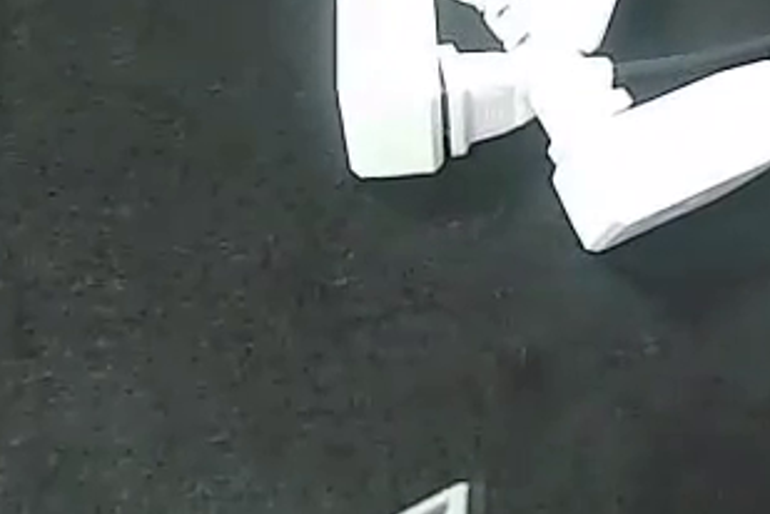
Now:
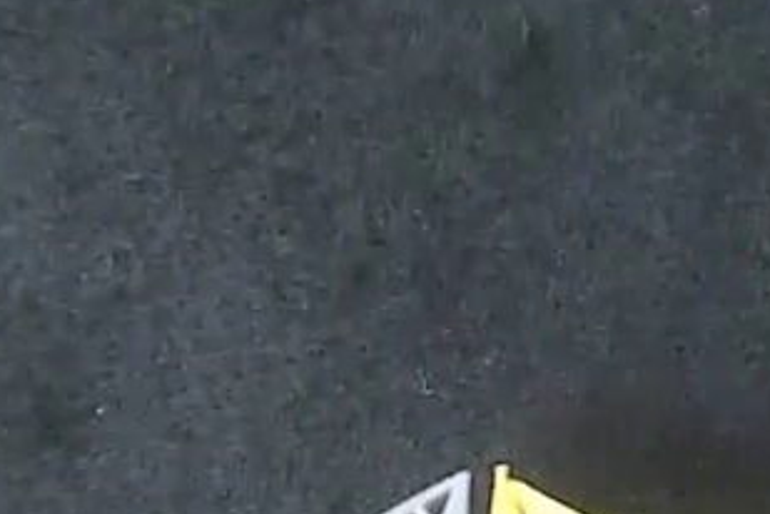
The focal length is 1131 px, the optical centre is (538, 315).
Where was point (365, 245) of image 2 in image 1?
[388, 505]
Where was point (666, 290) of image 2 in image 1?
out of view
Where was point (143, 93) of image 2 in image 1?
[230, 375]
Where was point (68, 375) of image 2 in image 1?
out of view
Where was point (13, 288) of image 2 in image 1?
out of view
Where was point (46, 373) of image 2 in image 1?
out of view
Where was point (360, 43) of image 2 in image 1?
[397, 351]
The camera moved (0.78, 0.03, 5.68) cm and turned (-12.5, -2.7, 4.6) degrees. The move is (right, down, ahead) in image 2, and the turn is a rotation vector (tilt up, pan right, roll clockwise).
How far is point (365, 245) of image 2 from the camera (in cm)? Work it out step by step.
In image 1: (388, 505)
Lens distortion: small
Without the rotation = (388, 505) rotated by (12.5, 2.7, -4.6) degrees = (449, 265)
Shift in x = 449 - 365 = 84 px
Pixels from centre = 449 - 538 = -89 px
Depth = (focal length * move right - pixels from centre * move ahead) / shift = (1131 * 0.78 - (-89) * 5.68) / 84 = (882.18 - (-505.52)) / 84 = 1387.7 / 84 = 16.5 cm
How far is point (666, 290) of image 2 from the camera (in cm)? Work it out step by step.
In image 1: out of view, so can't triangulate
Depth ~ 16.2 cm
